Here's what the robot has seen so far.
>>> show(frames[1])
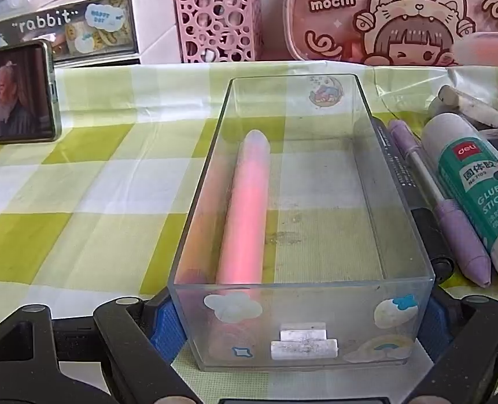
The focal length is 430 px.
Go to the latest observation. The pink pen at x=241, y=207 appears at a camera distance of 7.3 inches.
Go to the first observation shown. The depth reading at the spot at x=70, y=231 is 8.2 inches.
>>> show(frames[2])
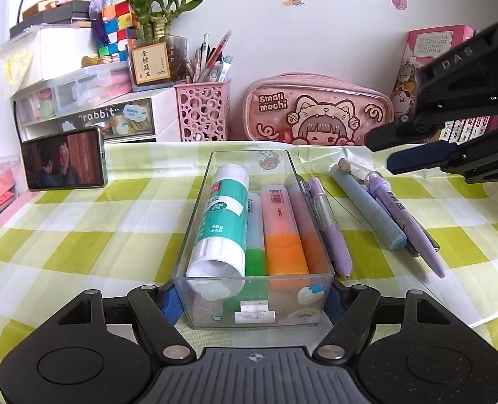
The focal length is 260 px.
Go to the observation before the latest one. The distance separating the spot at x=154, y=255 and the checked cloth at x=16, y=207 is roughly 4.2 inches.
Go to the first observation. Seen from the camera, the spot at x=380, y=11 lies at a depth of 12.2 inches.
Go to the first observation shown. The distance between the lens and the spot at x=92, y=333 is 3.8 inches.
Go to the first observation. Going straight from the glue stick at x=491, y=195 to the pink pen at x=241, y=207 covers 4.2 inches.
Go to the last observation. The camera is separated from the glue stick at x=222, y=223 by 5.5 inches.
